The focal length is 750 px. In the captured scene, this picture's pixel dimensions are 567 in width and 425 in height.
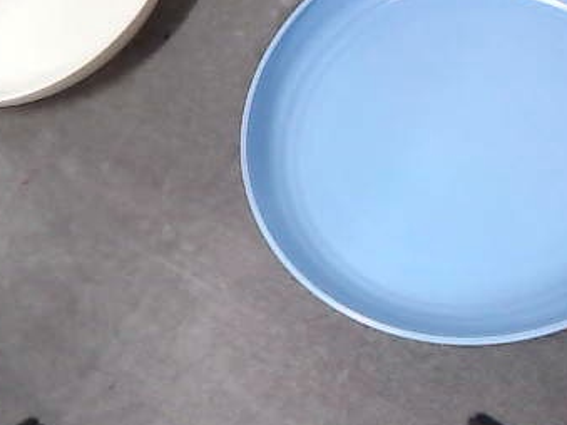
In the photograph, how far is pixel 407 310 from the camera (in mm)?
322

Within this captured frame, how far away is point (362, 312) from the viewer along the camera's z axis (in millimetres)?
318

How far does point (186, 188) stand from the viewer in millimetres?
380

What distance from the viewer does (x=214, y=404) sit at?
336mm

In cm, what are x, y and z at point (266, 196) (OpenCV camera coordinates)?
(-0.8, -0.7, 34.9)

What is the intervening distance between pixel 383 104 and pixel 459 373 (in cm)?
13.1

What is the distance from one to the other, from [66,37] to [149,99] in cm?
6.2

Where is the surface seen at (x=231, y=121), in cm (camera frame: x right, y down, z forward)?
(-2.7, -4.6, 38.7)

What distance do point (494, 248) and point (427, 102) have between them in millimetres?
78

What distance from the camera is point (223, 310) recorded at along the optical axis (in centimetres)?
35.2

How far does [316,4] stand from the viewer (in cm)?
37.2

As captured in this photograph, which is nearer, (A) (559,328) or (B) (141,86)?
(A) (559,328)

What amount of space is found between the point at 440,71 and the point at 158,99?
0.15 m

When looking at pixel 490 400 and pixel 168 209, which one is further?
pixel 168 209

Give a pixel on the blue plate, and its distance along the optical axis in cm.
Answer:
(485, 131), 35.1 cm

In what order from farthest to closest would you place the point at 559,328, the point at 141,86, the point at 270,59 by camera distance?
1. the point at 141,86
2. the point at 270,59
3. the point at 559,328

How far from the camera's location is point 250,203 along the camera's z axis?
0.37m

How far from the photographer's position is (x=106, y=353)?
35.7 cm
